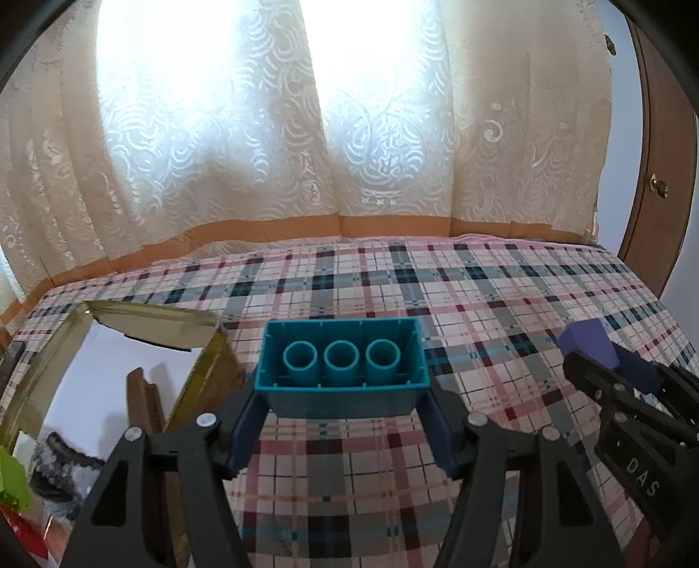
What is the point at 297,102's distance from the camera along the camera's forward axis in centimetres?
21.1

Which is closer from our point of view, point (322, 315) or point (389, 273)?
point (322, 315)

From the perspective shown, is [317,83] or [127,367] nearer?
[127,367]

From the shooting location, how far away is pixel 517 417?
138 millimetres

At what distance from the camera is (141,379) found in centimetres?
13.6

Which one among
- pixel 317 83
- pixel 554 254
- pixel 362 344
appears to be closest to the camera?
pixel 362 344

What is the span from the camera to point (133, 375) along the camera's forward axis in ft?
0.456

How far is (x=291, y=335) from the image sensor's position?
0.106m

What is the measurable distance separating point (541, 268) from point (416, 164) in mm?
207

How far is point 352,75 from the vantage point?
7.88 inches

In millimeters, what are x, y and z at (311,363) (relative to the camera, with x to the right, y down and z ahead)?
(-11, 24, 95)

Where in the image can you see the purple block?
[588, 343]

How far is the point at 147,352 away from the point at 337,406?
189 mm

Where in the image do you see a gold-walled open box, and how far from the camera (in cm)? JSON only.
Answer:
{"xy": [131, 345], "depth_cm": 18.6}

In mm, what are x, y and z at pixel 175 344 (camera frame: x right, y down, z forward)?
(-135, 36, 184)

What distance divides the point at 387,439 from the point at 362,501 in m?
0.041

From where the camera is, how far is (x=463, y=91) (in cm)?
21.2

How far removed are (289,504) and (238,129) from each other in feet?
1.085

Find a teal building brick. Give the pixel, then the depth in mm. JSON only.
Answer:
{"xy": [343, 372], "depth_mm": 93}

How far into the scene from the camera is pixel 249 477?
0.120 meters
